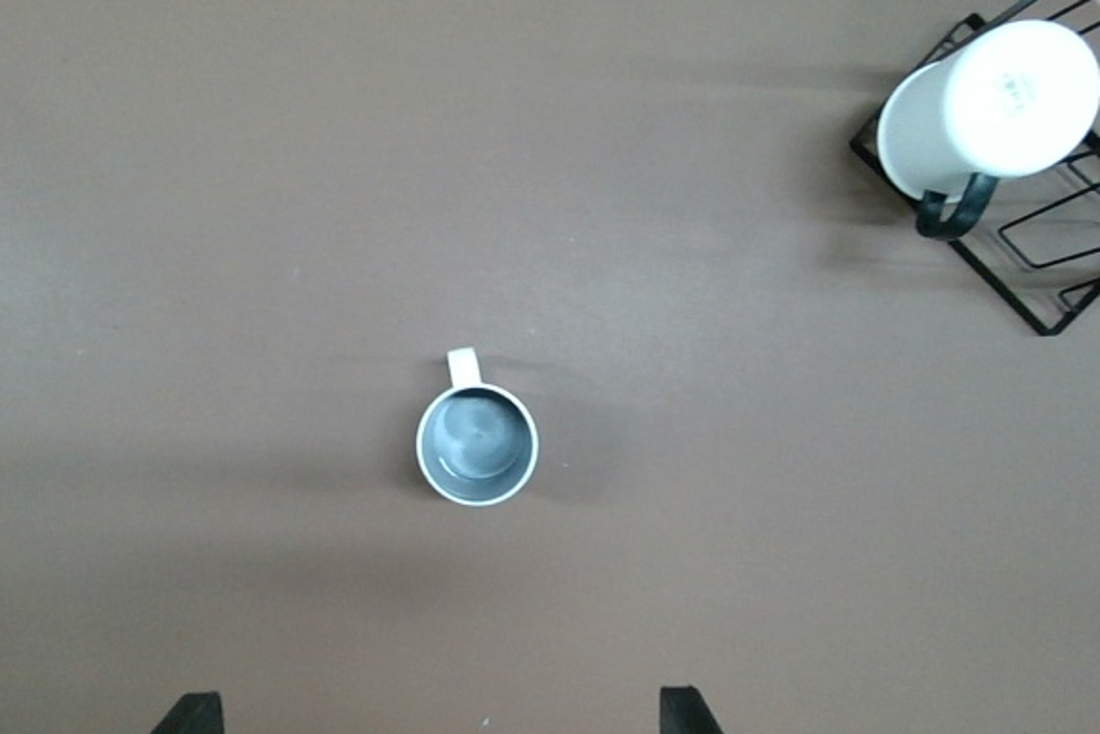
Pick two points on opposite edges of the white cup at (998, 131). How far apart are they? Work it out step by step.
Real span ≈ 8.3 cm
Edge pixels: (957, 50), (1021, 176)
Span in pixels = √((1021 − 957)² + (176 − 50)²) = 141 px
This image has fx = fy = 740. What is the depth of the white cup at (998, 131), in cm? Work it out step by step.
Distance = focal length × real span ÷ span in pixels = 740 × 8.3 ÷ 141 = 43.6 cm
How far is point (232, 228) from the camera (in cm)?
57.7
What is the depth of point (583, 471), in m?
0.593
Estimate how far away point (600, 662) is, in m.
0.607
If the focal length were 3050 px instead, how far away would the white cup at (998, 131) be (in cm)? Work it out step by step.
Distance = focal length × real span ÷ span in pixels = 3050 × 8.3 ÷ 141 = 179.5 cm
